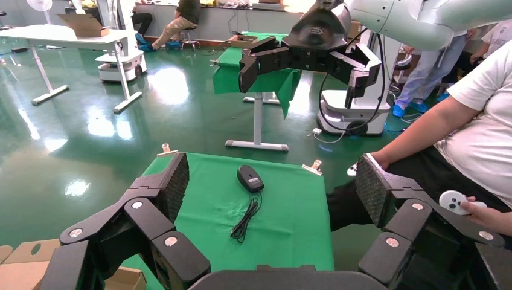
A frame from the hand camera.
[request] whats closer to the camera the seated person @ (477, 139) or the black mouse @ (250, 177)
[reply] the seated person
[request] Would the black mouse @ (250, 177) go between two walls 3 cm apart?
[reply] no
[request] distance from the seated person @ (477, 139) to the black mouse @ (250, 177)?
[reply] 58.4 cm
